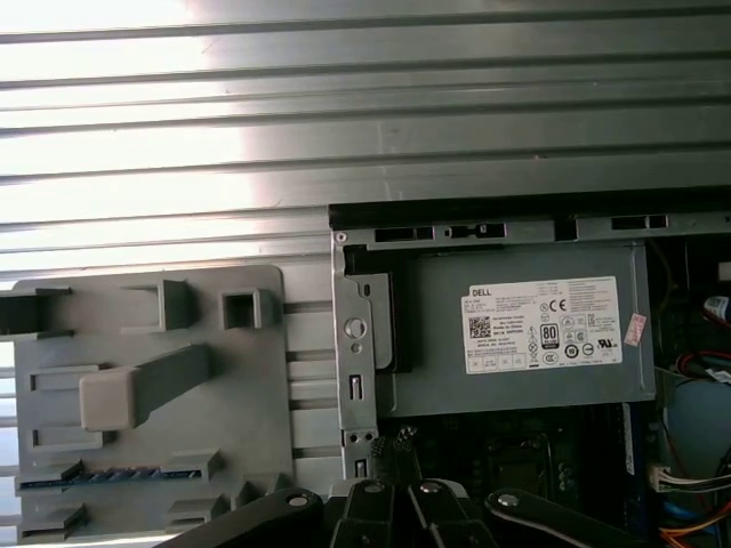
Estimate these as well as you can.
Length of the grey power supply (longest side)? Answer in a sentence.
It measures roughly 12.4 cm.
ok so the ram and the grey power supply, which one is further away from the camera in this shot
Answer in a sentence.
It's the ram.
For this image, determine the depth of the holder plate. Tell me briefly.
36.7 cm, roughly.
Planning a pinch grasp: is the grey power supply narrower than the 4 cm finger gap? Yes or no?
No.
